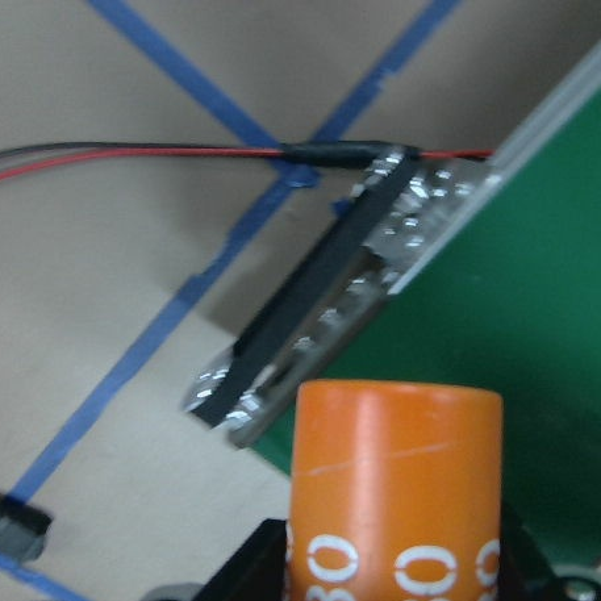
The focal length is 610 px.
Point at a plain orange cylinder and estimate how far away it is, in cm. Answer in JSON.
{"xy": [393, 535], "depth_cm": 10.9}
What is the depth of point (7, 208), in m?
0.254
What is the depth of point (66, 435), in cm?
28.9
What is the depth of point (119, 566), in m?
0.315
